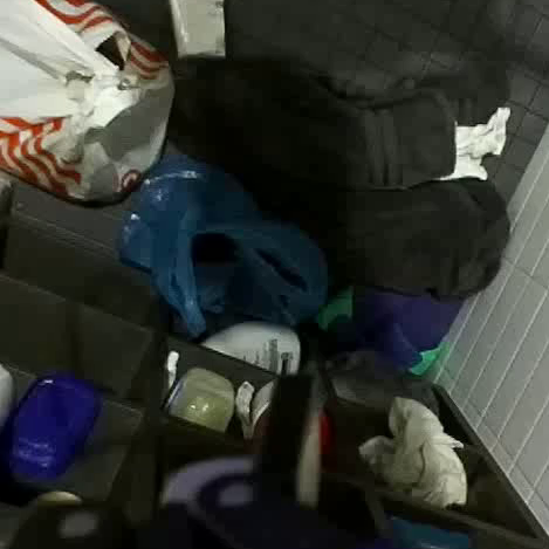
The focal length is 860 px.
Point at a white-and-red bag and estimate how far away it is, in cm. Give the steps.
Pixel: (42, 134)
Edges: (15, 176), (90, 2)
Size in the image = sqrt((90 - 15)^2 + (176 - 2)^2) = 189 px
Real size: about 28.2 cm
Distance from the camera = focal length * real size / size in the image = 860 * 28.2 / 189 = 128.3 cm
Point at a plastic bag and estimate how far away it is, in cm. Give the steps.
Pixel: (230, 259)
Edges: (134, 197), (297, 323)
Size in the image = sqrt((297 - 134)^2 + (323 - 197)^2) = 206 px
Real size: about 32.8 cm
Distance from the camera = focal length * real size / size in the image = 860 * 32.8 / 206 = 136.9 cm
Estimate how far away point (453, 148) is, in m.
1.51
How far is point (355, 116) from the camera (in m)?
1.45
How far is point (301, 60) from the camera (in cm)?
149.4
